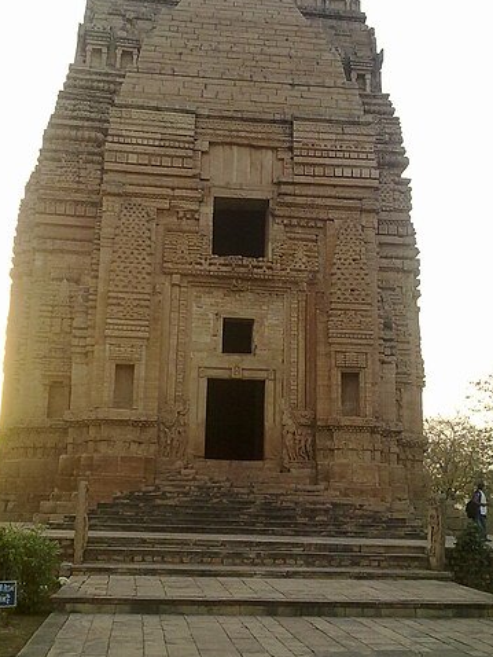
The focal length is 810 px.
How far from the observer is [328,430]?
778 inches

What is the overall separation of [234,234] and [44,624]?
18.8 meters

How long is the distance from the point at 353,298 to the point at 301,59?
7.38 m

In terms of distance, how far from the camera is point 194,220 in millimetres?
21026

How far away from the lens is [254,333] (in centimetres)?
2060

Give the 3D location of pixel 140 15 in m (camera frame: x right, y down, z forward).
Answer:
(-3.52, -10.40, 26.61)

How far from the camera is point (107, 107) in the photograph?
23.3m

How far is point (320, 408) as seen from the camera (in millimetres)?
19987

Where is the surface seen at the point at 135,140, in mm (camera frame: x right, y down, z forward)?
(-2940, -4956, 21193)

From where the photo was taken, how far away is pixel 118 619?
931 cm

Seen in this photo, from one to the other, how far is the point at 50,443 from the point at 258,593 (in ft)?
35.0

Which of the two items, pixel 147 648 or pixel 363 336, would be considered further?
pixel 363 336

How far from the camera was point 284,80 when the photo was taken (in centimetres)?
2266

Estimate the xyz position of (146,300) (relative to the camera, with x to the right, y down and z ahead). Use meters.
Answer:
(-2.49, -0.70, 20.02)

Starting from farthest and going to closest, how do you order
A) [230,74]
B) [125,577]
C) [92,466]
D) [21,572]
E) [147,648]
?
[230,74], [92,466], [125,577], [21,572], [147,648]

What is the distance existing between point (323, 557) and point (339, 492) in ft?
16.7

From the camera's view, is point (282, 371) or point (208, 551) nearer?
point (208, 551)

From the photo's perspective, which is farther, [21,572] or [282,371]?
[282,371]

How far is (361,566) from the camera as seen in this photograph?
13.9m

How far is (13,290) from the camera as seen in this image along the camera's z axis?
22.4 metres

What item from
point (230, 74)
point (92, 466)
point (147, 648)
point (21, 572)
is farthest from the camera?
point (230, 74)

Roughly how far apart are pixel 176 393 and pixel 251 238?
27.3 ft

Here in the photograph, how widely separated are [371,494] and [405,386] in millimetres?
3969
